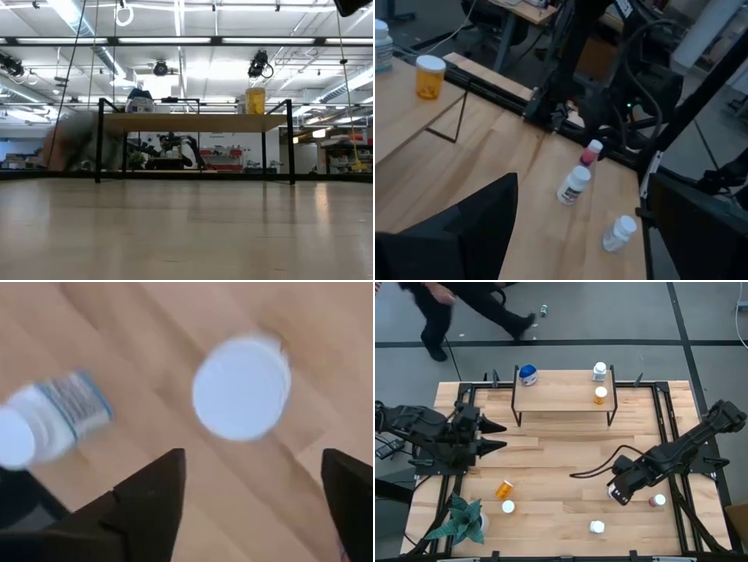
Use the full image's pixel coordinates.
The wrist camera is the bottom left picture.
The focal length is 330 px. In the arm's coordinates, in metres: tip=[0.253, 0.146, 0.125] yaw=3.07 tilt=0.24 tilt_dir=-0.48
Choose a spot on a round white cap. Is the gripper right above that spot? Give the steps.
Round white cap: at (241, 386)
Going straight down, the gripper lands at: (268, 423)
Gap right in the picture ≈ -0.012 m
Gap up in the picture ≈ 0.016 m
Picture right, in the arm's axes = (cos(yaw), sin(yaw)) = (cos(3.07), sin(3.07)) = (-0.997, 0.072)
Picture up, in the arm's axes = (-sin(yaw), cos(yaw)) = (-0.072, -0.997)
Move = gap right × picture right + gap up × picture up = -0.012 × (-0.997, 0.072) + 0.016 × (-0.072, -0.997) = (0.011, -0.017) m
Goal = tip + move = (0.253, 0.146) + (0.011, -0.017) = (0.264, 0.129) m
Length of the move = √(0.011² + (-0.017)²) = 0.02025 m
Lined up (within 0.02 m)? 0.02025 ≥ 0.02, so no
